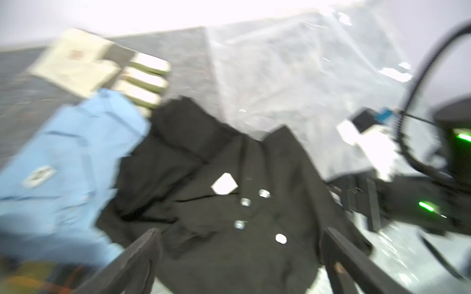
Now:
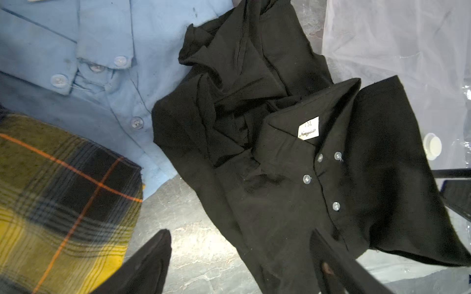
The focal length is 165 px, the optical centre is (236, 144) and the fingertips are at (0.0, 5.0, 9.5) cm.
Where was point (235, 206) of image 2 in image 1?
[168, 275]
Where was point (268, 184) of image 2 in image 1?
[197, 244]
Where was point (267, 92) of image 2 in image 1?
[182, 172]
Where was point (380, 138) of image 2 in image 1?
[290, 167]
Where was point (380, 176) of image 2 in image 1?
[300, 197]
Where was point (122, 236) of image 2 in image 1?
out of view
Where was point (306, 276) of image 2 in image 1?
out of view
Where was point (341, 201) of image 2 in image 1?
[283, 231]
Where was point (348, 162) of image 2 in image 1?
[274, 194]
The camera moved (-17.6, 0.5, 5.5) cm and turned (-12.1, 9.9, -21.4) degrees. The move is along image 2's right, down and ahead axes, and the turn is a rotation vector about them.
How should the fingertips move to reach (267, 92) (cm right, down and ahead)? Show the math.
Match in image 1: (182, 172)
Lens distortion: small
Without the rotation = (182, 172) rotated by (12.1, -9.9, 21.4) degrees = (148, 110)
Shift in x = 148 - 267 = -119 px
Pixels from centre = 148 - 236 = -88 px
Depth = (focal length * move right - pixels from centre * move ahead) / shift = (165 * (-17.6) - (-88) * 5.5) / (-119) = (-2904 - (-484)) / (-119) = -2420 / (-119) = 20.3 cm
Right of the camera: about 3.9 cm
Down from the camera: about -6.0 cm
Offset = (right, down, depth) - fingertips = (3.9, -6.0, 20.3) - (0.0, 5.0, 9.5) = (3.9, -11.0, 10.8) cm
Between the fingers? no
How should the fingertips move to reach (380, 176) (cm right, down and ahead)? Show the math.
Match in image 1: (300, 197)
Lens distortion: small
Without the rotation = (300, 197) rotated by (12.1, -9.9, 21.4) degrees = (252, 172)
Shift in x = 252 - 380 = -128 px
Pixels from centre = 252 - 236 = 16 px
Depth = (focal length * move right - pixels from centre * move ahead) / shift = (165 * (-17.6) - 16 * 5.5) / (-128) = (-2904 - 88) / (-128) = -2992 / (-128) = 23.4 cm
Right of the camera: about 20.5 cm
Down from the camera: about 4.2 cm
Offset = (right, down, depth) - fingertips = (20.5, 4.2, 23.4) - (0.0, 5.0, 9.5) = (20.5, -0.8, 13.9) cm
Between the fingers? no
